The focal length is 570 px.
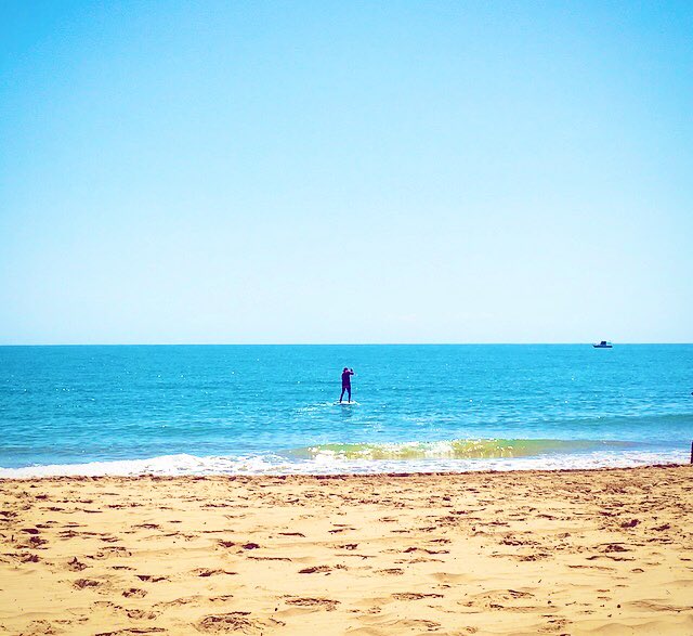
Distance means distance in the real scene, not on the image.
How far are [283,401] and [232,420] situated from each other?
10436 millimetres

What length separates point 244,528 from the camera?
7.65 metres

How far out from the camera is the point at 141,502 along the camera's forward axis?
30.9ft

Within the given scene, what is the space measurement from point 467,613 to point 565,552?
2281mm

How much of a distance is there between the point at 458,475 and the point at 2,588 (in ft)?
31.6

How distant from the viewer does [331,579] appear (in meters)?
5.67

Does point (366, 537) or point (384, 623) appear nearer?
point (384, 623)

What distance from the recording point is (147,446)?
64.8ft

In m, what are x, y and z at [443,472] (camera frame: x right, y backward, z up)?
(2.30, -13.50, -3.67)

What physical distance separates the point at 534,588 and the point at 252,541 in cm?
336

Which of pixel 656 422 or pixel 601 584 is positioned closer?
pixel 601 584

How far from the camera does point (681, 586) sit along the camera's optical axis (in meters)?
5.37

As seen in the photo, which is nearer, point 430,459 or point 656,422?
point 430,459

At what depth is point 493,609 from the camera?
4914 mm

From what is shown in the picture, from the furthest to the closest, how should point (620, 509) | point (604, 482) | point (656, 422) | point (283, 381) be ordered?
1. point (283, 381)
2. point (656, 422)
3. point (604, 482)
4. point (620, 509)

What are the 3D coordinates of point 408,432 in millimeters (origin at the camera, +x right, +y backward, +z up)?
(2548, -23328, -4697)

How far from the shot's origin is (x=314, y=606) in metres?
5.00

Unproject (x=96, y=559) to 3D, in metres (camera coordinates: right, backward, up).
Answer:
(-2.73, -6.24, -2.64)

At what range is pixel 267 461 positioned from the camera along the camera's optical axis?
1641cm

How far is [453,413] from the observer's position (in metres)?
30.4

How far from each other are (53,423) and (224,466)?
14406 mm

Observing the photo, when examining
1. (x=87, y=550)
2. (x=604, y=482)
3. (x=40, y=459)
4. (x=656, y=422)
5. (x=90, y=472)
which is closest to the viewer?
(x=87, y=550)

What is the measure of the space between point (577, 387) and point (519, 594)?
47.3 m
